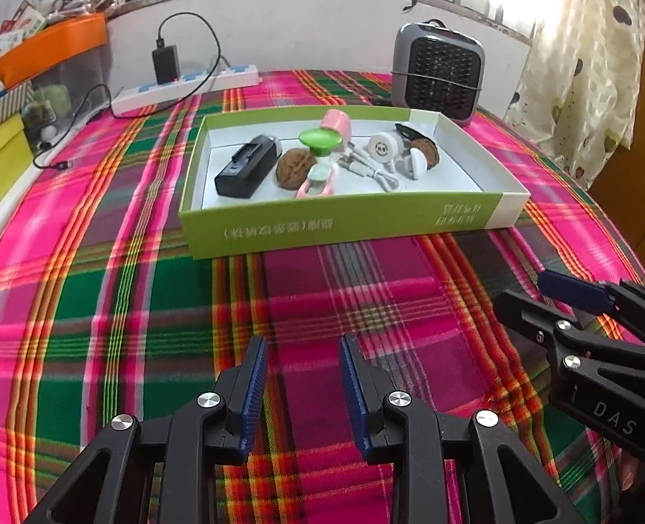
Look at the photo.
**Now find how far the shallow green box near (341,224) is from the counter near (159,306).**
11.0cm

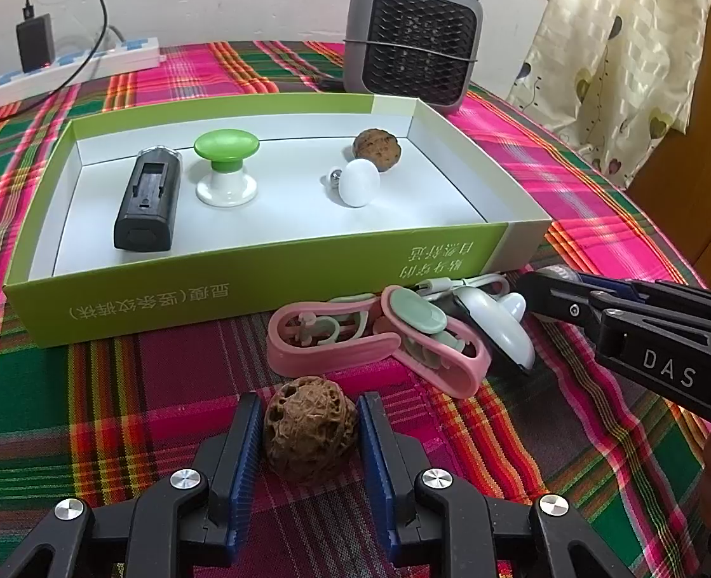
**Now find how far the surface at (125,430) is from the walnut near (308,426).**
6.5cm

